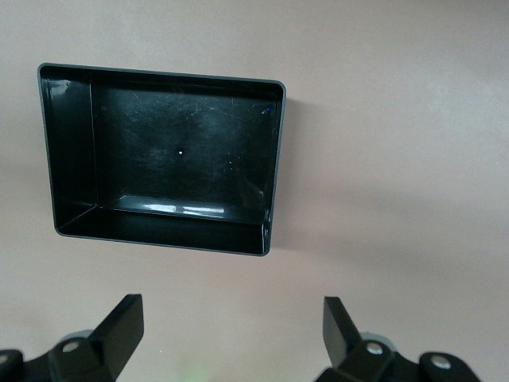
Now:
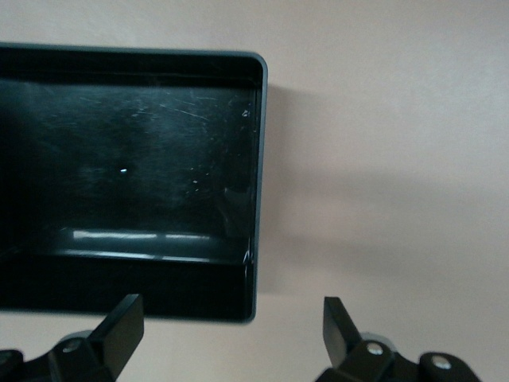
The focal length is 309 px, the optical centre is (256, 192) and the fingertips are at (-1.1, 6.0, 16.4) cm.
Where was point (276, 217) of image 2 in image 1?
[286, 192]
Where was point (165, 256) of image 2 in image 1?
[204, 215]
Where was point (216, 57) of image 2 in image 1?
[252, 82]
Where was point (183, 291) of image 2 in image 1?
[220, 236]
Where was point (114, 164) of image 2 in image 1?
[175, 147]
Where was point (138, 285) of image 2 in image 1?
[187, 231]
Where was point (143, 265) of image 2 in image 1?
[189, 220]
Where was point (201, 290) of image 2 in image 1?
[232, 237]
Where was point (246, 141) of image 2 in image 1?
[268, 135]
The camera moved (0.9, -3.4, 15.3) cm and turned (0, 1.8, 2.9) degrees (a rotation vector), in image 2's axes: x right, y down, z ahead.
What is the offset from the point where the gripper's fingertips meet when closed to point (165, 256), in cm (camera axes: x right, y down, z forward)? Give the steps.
Match in image 1: (204, 215)
Lens distortion: small
Without the rotation = (204, 215) rotated by (0, -1.8, -2.9) degrees = (195, 218)
Disparity in y = 218 - 256 = -38 px
Pixels from centre = 218 - 192 = 26 px
Depth = (focal length · move down - pixels from centre · move ahead) / disparity = (309 · (-3.4) - 26 · 15.3) / (-38) = (-1050.6 - 397.8) / (-38) = -1448.4 / (-38) = 38.1 cm
Right of the camera ≈ -11.4 cm
Down from the camera ≈ 8.0 cm
Offset = (right, down, depth) - fingertips = (-11.4, 8.0, 38.1) - (-1.1, 6.0, 16.4) = (-10.3, 2.0, 21.7) cm
Between the fingers? no
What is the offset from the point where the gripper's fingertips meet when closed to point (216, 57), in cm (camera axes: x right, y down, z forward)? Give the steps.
Match in image 1: (252, 82)
Lens distortion: small
Without the rotation = (252, 82) rotated by (0, -1.8, -2.9) degrees = (237, 82)
Disparity in y = 82 - 57 = 25 px
Pixels from centre = 82 - 192 = -110 px
Depth = (focal length · move down - pixels from centre · move ahead) / disparity = (309 · (-3.4) - (-110) · 15.3) / 25 = (-1050.6 - (-1683)) / 25 = 632.4 / 25 = 25.3 cm
Right of the camera = (x - centre x) · depth / focal length = (216 - 256) · 25.3 / 309 = -3.3 cm
Down from the camera = (y - centre y) · depth / focal length = (57 - 192) · 25.3 / 309 = -11.1 cm
Offset = (right, down, depth) - fingertips = (-3.3, -11.1, 25.3) - (-1.1, 6.0, 16.4) = (-2.2, -17.1, 8.9) cm
Between the fingers? no
